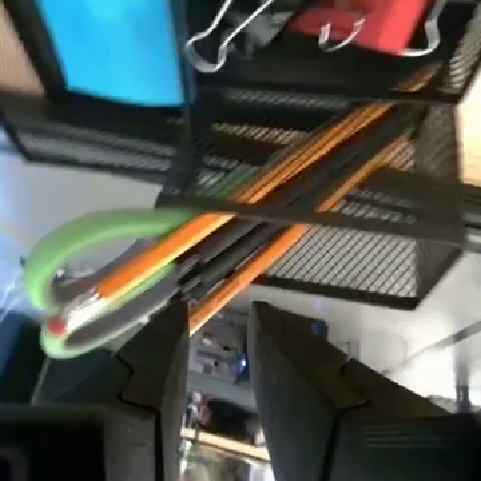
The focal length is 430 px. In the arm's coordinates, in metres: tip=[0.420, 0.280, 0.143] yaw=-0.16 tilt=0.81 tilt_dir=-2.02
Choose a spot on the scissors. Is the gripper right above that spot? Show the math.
Scissors: pixel (82, 279)
Going straight down, the gripper lands at: (296, 20)
Gap right in the image ≈ -0.048 m
Gap up in the image ≈ -0.032 m
Image right, in the arm's axes = (cos(yaw), sin(yaw)) = (cos(-0.16), sin(-0.16)) = (0.987, -0.159)
Image up, in the arm's axes = (-sin(yaw), cos(yaw)) = (0.159, 0.987)
Move = gap right × image right + gap up × image up = -0.048 × (0.987, -0.159) + (-0.032) × (0.159, 0.987) = (-0.052, -0.024) m
Goal = tip + move = (0.420, 0.280) + (-0.052, -0.024) = (0.368, 0.256) m
Distance to move = √((-0.052)² + (-0.024)²) = 0.057 m
Lined up (within 0.02 m)? 0.057 ≥ 0.02, so no
